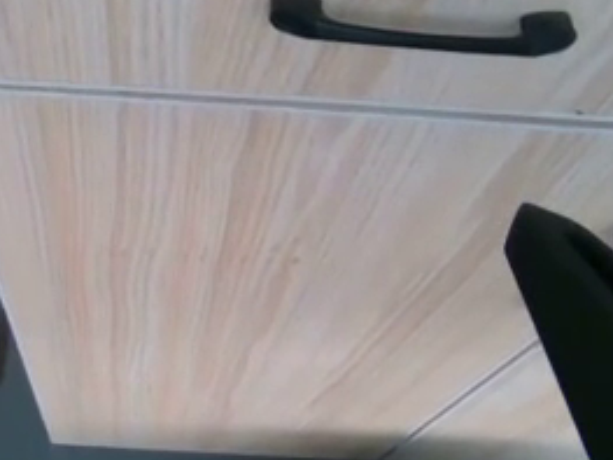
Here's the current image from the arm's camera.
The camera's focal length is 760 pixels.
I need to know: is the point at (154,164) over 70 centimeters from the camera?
No.
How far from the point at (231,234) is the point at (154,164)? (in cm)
About 9.1 centimeters.
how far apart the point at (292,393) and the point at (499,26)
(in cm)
About 50.3 centimeters.
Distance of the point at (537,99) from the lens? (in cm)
About 38.7 centimeters.
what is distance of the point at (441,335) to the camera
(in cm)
About 65.3 centimeters.
